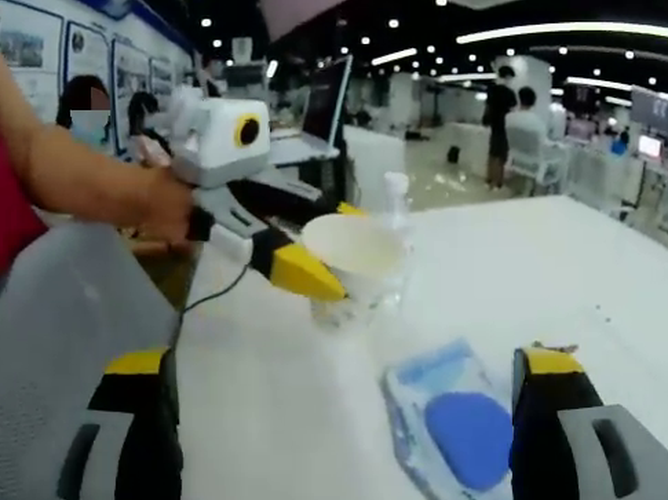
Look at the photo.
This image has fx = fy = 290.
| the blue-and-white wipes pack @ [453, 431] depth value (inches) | 8 |
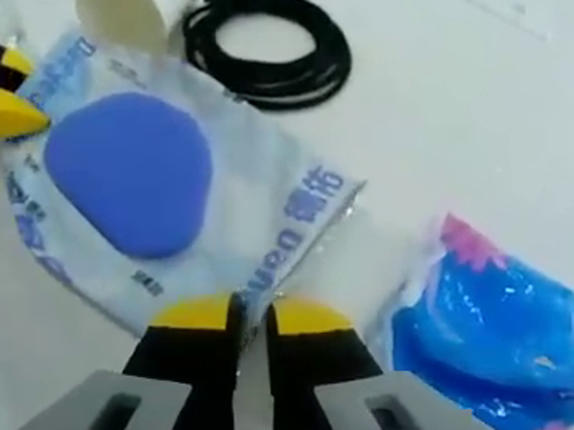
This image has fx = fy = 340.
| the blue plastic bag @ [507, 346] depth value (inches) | 4 |
